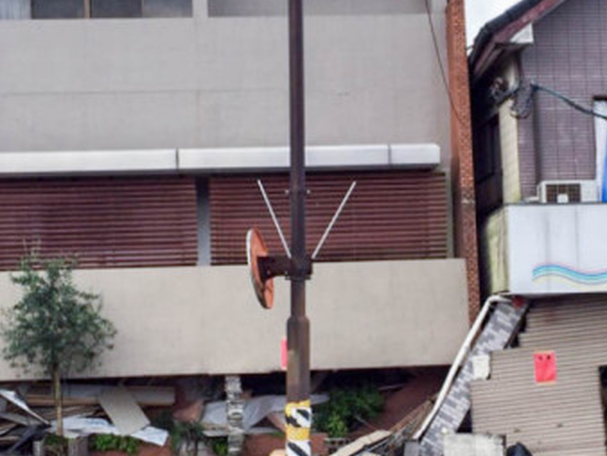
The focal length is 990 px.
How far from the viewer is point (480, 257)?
17.6 meters

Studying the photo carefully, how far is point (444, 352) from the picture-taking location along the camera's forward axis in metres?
16.6

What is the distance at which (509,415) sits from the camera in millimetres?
15430

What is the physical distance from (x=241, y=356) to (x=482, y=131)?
6270 mm

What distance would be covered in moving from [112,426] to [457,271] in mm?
6357

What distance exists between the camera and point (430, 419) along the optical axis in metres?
15.4

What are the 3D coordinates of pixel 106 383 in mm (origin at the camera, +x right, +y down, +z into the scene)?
(-3338, 2660, 16999)

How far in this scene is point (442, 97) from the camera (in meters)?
17.6

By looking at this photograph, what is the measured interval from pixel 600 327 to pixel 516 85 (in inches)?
166

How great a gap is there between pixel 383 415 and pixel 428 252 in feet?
9.62

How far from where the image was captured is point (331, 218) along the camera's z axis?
17.2m

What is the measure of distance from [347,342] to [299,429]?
9.67 metres

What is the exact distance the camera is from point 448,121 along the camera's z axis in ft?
57.8

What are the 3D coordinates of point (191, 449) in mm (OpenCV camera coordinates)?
(-1879, 3739, 16636)

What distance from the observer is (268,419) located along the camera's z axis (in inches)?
664

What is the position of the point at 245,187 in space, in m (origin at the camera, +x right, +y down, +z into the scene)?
(-0.99, -0.68, 17.24)

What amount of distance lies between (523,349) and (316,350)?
11.1 feet

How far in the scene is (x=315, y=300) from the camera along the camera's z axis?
1657 centimetres
